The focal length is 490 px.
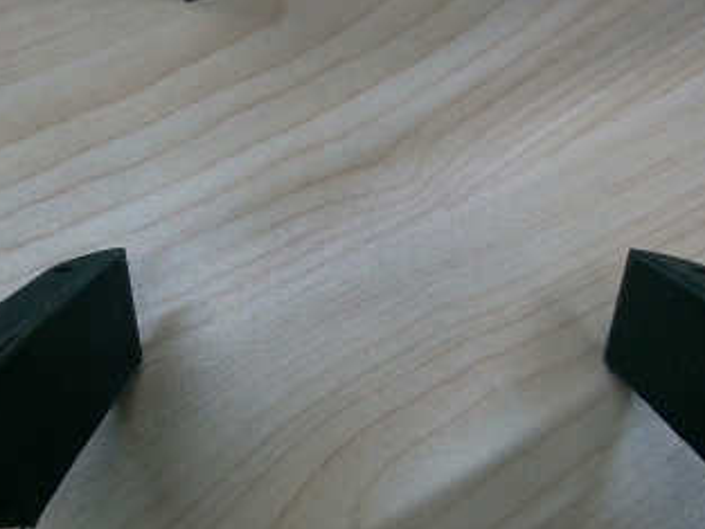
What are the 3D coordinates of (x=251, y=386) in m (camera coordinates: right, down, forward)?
(-0.024, 0.029, 0.115)

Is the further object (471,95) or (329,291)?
(471,95)

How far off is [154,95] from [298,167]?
55 mm

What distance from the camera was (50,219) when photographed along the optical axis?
0.433 ft

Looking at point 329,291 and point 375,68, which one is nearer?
point 329,291

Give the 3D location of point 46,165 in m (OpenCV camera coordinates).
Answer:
(-0.090, -0.029, 0.140)

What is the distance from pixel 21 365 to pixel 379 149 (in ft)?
0.370

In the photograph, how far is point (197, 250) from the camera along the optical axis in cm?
13.1

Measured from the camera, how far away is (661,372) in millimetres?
84

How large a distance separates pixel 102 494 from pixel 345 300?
69 mm

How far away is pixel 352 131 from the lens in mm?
152

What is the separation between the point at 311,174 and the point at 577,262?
0.078 meters

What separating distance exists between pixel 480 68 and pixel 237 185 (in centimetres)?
9.3

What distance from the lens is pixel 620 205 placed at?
146 mm

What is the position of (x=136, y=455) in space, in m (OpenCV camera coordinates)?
(-0.048, 0.043, 0.107)

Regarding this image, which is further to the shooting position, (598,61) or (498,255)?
(598,61)

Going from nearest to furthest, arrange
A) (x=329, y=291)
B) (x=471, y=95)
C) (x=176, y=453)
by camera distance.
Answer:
(x=176, y=453)
(x=329, y=291)
(x=471, y=95)

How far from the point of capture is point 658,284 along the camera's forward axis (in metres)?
0.083

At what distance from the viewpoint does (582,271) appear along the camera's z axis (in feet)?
0.443

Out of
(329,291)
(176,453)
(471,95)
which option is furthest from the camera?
(471,95)

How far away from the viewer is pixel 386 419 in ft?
0.373

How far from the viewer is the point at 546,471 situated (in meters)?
0.111
